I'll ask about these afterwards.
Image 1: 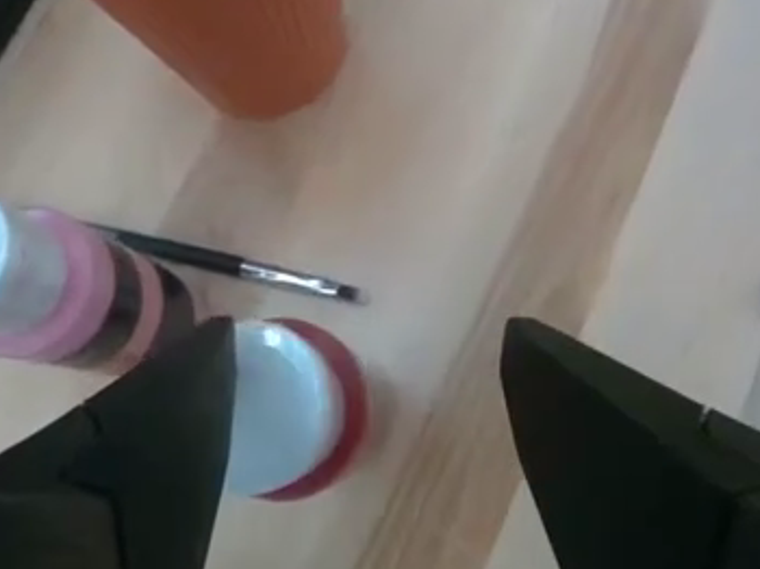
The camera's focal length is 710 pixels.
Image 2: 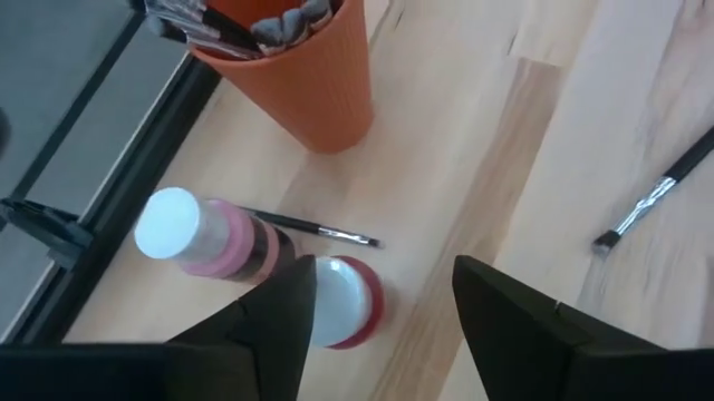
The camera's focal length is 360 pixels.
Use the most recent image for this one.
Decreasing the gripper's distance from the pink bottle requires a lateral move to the left.
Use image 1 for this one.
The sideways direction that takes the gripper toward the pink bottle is left.
